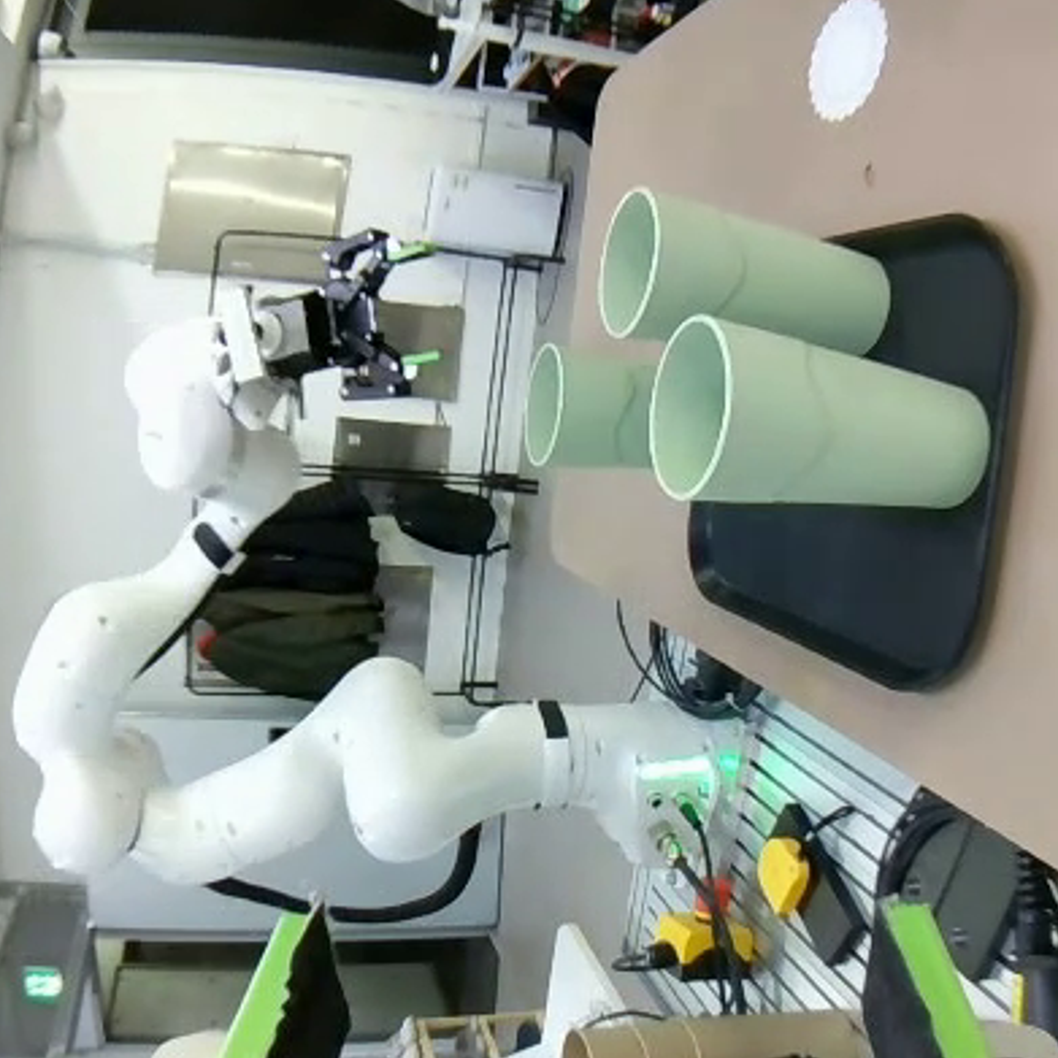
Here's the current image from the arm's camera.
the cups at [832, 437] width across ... 8 centimeters
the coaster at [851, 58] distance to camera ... 57 centimeters
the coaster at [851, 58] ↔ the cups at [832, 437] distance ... 34 centimeters
